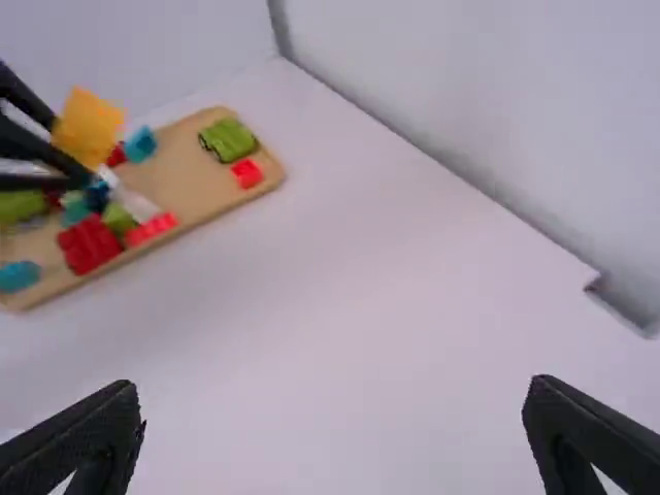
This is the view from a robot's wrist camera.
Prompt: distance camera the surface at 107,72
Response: approximately 69.3 centimetres

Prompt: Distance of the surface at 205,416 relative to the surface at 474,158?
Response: approximately 41.8 centimetres

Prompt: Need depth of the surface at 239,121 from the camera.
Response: approximately 67.8 centimetres

